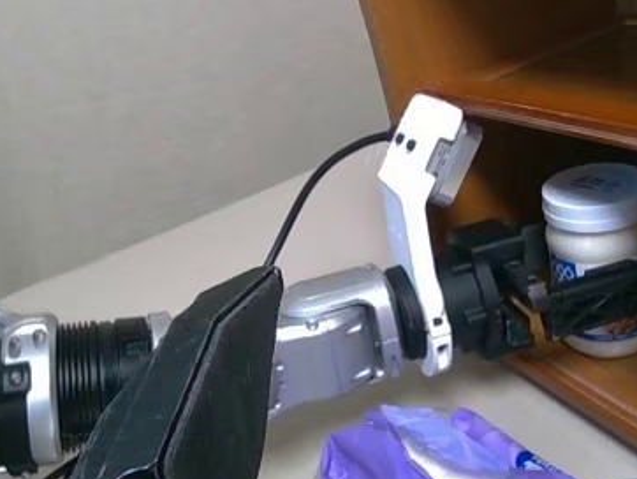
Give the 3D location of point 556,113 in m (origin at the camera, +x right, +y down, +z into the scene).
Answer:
(0.107, -0.056, 0.298)

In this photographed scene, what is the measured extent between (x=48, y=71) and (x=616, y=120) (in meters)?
0.743

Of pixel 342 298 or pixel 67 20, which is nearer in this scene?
pixel 342 298

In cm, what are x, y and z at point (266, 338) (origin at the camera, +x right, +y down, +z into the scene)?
(-0.8, 1.5, 10.5)

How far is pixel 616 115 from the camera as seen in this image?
0.909 feet

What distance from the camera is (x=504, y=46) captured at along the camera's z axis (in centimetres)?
40.7

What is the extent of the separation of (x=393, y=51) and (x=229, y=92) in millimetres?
608

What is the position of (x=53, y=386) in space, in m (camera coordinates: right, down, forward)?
(-0.107, 0.059, 0.288)

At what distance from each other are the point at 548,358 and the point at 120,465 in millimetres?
331

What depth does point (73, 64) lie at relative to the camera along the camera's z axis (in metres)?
0.854

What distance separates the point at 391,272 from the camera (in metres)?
0.338

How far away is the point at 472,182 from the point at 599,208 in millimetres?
109

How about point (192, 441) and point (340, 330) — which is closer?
point (192, 441)

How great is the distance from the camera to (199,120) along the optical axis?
0.946 meters

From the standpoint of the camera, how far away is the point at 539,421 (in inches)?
13.87

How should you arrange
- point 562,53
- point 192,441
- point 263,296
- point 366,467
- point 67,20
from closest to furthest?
point 192,441
point 263,296
point 366,467
point 562,53
point 67,20

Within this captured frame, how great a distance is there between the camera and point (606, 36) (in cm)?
43.1

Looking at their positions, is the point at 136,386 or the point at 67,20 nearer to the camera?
the point at 136,386

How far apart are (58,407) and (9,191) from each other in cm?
65.1

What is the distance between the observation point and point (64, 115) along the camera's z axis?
2.850 feet

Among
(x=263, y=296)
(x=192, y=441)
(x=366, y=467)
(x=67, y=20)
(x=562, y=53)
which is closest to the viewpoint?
(x=192, y=441)

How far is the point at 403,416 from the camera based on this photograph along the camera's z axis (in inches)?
10.75

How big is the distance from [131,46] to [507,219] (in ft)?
1.995
